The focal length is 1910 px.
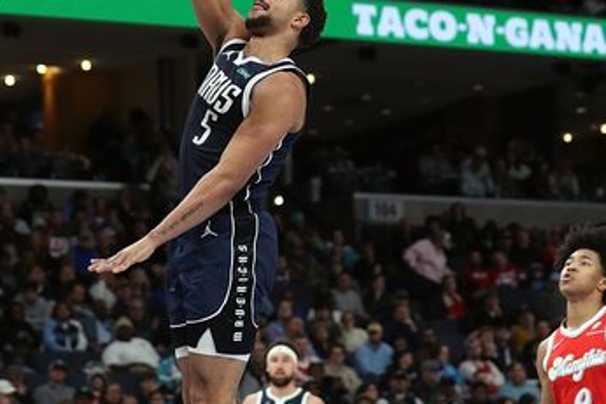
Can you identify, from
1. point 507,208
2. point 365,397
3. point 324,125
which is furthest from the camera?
point 324,125

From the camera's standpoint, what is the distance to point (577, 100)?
1456 inches

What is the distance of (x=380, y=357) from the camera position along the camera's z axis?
2193 cm

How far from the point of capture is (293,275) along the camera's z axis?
24.7 metres

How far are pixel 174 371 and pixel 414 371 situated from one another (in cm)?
305

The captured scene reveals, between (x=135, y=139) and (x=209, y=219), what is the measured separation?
2102 centimetres

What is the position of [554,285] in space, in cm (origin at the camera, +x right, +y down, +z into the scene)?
(352, 117, 2696)

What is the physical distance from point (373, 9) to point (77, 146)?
7221mm

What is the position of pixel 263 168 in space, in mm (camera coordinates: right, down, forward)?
(-146, -123, 7047)

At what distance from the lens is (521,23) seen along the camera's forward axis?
2858 cm

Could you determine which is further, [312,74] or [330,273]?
[312,74]

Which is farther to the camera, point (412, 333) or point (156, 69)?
point (156, 69)

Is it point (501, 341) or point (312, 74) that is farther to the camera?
point (312, 74)

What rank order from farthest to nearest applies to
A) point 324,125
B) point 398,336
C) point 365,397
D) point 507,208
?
1. point 324,125
2. point 507,208
3. point 398,336
4. point 365,397

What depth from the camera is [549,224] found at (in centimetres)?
3119

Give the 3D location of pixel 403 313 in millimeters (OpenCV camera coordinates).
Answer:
(1224, 1364, 23375)

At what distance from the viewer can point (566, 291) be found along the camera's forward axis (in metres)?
9.10

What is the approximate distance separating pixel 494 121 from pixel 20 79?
29.2 ft

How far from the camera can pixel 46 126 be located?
33.0 metres

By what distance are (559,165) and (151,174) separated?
29.6 feet

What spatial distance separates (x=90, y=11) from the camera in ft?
84.0

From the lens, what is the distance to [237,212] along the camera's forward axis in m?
6.96

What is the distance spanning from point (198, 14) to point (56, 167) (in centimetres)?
1956
